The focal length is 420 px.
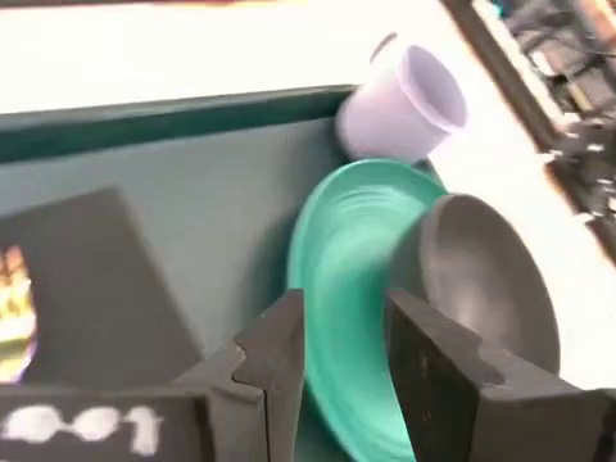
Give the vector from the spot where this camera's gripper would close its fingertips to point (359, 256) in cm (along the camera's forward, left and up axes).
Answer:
(22.5, -3.1, 0.0)

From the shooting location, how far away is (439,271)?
336mm

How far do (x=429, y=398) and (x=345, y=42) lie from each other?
1.577ft

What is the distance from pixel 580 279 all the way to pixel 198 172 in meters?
0.547

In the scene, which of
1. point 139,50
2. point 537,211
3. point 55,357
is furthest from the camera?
point 537,211

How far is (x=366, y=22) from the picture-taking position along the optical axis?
21.00 inches

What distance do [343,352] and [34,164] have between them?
0.223 metres

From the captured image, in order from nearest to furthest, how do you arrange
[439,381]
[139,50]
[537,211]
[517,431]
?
[517,431], [439,381], [139,50], [537,211]

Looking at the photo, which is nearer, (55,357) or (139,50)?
(55,357)

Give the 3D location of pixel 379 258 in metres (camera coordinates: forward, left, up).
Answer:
(0.340, -0.058, -0.023)

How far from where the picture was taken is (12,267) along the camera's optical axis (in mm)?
210

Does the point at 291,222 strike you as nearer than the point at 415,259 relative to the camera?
No

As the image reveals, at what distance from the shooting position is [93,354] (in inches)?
8.32

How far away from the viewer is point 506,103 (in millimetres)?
684

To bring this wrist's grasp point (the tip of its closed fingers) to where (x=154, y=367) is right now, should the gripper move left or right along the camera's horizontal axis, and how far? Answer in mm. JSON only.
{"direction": "left", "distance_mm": 95}

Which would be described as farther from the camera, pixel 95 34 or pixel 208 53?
pixel 208 53

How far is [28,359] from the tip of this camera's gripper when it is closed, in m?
0.171

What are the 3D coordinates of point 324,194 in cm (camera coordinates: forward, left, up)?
(31.3, -1.2, 2.7)

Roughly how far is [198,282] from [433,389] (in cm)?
21.2

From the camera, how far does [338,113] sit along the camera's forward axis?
40.2 centimetres

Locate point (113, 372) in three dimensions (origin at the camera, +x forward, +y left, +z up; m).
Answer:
(0.214, 0.101, -0.073)

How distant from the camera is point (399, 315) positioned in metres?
0.089

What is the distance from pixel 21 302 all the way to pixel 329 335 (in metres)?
0.180

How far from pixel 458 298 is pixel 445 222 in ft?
0.220

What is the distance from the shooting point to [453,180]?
0.489 metres

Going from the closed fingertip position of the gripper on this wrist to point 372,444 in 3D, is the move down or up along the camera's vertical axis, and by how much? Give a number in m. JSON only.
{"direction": "down", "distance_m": 0.116}

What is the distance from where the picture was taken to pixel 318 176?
364 mm
